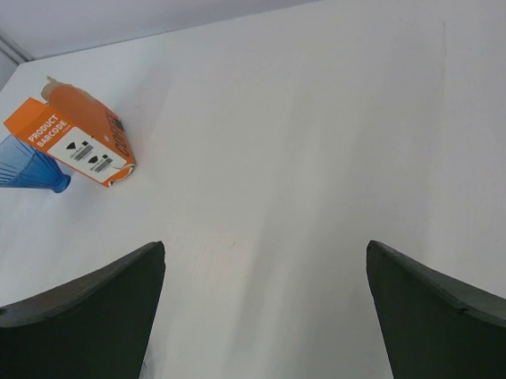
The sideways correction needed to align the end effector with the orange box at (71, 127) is 22 cm left.
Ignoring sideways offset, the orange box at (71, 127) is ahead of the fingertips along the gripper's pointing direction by 24 cm.
